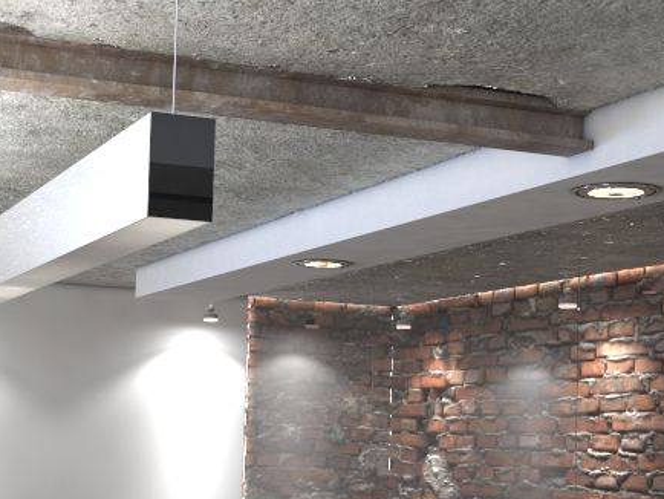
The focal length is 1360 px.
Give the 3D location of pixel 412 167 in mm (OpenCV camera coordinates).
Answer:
(217, -223, 3794)

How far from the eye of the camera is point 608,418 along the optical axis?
4436mm

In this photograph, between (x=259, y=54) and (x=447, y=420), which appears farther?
(x=447, y=420)

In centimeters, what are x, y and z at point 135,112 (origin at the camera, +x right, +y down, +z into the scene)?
(-46, -32, 320)

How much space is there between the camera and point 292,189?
4.15 metres

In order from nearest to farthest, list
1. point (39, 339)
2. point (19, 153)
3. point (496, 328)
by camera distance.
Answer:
1. point (19, 153)
2. point (496, 328)
3. point (39, 339)

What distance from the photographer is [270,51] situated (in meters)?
2.68

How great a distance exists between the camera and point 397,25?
251 centimetres

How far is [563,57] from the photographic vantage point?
271 cm

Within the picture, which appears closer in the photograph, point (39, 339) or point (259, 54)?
point (259, 54)

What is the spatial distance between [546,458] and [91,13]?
2.79 m

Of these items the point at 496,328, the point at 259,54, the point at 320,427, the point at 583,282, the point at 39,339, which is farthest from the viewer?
the point at 39,339

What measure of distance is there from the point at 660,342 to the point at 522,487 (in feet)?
2.85

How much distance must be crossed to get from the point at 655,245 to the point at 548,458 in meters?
0.86

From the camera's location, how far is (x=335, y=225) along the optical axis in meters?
4.28

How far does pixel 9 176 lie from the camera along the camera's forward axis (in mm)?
4017

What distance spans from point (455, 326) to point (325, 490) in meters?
1.33

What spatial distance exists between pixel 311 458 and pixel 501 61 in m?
3.95

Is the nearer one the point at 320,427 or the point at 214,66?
the point at 214,66

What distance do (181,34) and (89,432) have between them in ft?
15.1

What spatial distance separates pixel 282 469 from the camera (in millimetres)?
6723

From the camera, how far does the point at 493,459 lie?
16.4ft

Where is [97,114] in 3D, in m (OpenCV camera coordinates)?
(-0.56, -0.32, 3.21)
